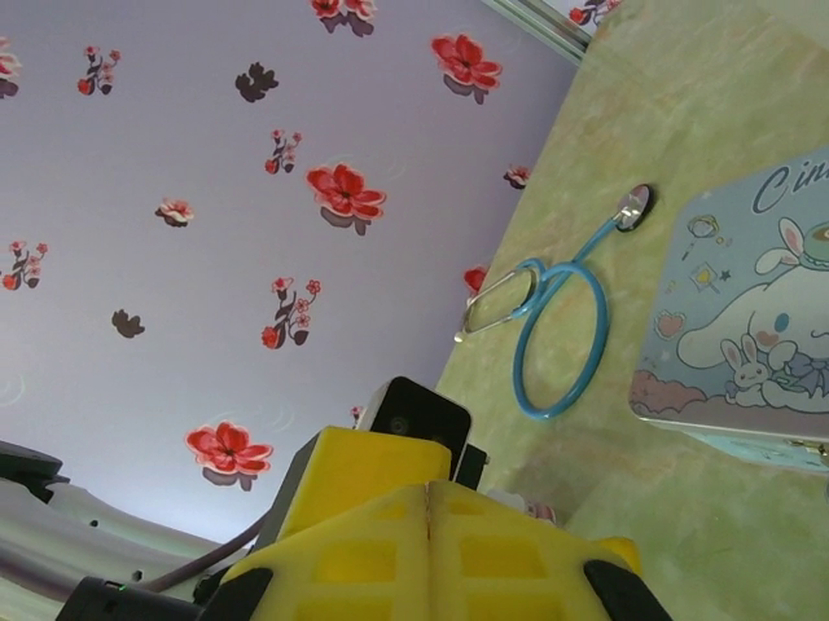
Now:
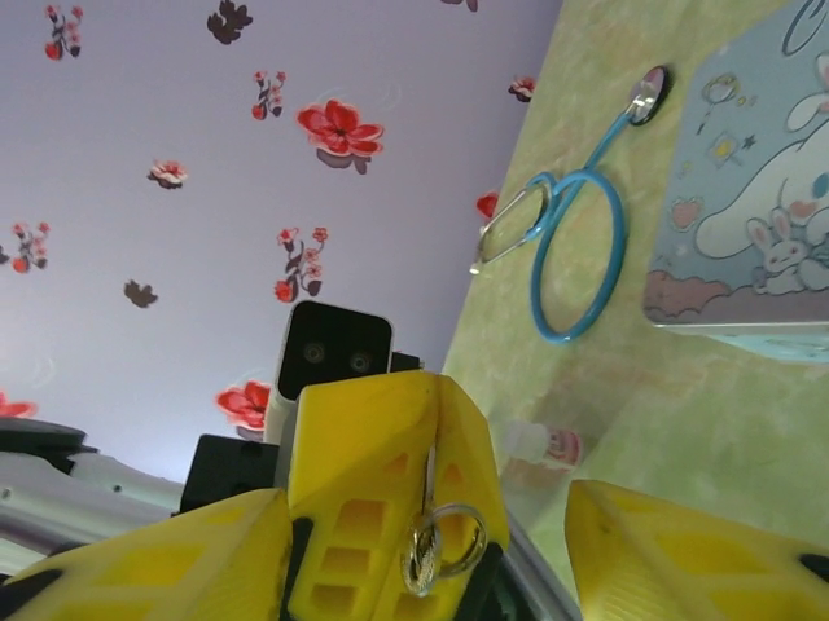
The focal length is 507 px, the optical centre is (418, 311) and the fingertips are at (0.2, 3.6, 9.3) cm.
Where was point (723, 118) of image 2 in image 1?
[704, 251]
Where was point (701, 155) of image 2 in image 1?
[685, 278]
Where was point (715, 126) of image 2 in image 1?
[698, 256]
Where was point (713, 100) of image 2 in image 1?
[696, 234]
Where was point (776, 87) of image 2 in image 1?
[748, 235]
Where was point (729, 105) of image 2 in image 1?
[710, 241]
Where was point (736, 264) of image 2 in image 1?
[711, 375]
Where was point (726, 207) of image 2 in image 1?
[704, 326]
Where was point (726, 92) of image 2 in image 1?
[707, 230]
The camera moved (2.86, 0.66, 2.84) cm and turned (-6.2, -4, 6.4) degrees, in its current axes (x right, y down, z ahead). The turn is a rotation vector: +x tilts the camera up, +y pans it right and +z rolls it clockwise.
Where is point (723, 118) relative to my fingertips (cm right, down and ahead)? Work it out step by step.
Same point in image 1: (704, 251)
Lens distortion: small
With the camera's turn undone = (704, 251) rotated by (6.2, 4, -6.4) degrees = (748, 155)
Parallax in y = 155 − 118 = 37 px
Pixels from centre = 155 − 311 = -156 px
Depth = (focal length × move down − pixels from centre × move ahead) / parallax = (507 × 0.66 − (-156) × 2.84) / 37 = (334.62 − (-443.04)) / 37 = 777.66 / 37 = 21.0 cm
Right of the camera ≈ 12.9 cm
Down from the camera ≈ -8.1 cm
From the fingertips = (right, down, depth) − fingertips = (12.9, -8.1, 21.0) − (0.2, 3.6, 9.3) = (12.7, -11.7, 11.7) cm
Between the fingers? no
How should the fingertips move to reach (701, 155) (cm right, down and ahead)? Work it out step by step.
Same point in image 1: (685, 278)
Lens distortion: small
With the camera's turn undone = (685, 278) rotated by (6.2, 4, -6.4) degrees = (728, 186)
Parallax in y = 186 − 155 = 31 px
Pixels from centre = 186 − 311 = -125 px
Depth = (focal length × move down − pixels from centre × move ahead) / parallax = (507 × 0.66 − (-125) × 2.84) / 31 = (334.62 − (-355)) / 31 = 689.62 / 31 = 22.2 cm
Right of the camera ≈ 12.5 cm
Down from the camera ≈ -6.9 cm
From the fingertips = (right, down, depth) − fingertips = (12.5, -6.9, 22.2) − (0.2, 3.6, 9.3) = (12.3, -10.5, 12.9) cm
Between the fingers? no
